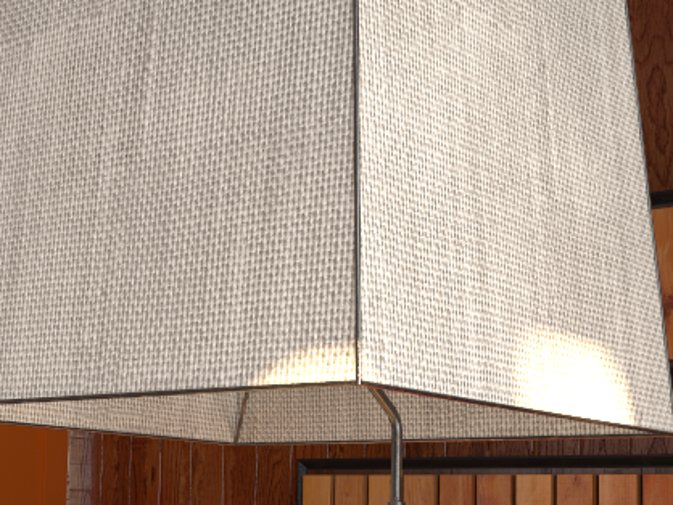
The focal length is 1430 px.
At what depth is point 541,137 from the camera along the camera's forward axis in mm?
733

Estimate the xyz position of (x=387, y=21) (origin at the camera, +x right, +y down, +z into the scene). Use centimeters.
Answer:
(2, -10, 63)

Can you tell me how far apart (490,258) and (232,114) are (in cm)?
14

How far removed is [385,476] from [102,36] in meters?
2.66

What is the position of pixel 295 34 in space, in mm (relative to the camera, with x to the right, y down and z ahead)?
(-18, -92, 622)

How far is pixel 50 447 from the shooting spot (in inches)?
164

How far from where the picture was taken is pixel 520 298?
26.9 inches

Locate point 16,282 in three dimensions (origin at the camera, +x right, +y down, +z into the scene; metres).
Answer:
(-0.16, 0.01, 0.69)

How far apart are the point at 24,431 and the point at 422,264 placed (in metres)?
3.66

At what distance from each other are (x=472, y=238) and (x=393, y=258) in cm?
7

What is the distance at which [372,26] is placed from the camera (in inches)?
24.2

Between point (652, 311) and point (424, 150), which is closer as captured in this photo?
point (424, 150)

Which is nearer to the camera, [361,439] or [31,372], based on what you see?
[31,372]

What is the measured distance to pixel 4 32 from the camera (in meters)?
0.74

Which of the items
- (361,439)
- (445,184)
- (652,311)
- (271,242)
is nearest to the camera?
(271,242)

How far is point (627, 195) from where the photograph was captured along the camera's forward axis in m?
0.81

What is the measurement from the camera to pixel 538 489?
305 centimetres

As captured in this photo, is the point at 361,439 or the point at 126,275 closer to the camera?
the point at 126,275

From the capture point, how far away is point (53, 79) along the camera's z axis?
71cm

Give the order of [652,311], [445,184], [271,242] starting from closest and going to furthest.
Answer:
[271,242], [445,184], [652,311]

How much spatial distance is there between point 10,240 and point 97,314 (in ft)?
0.26

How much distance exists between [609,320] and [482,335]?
14 cm

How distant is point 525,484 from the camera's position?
121 inches
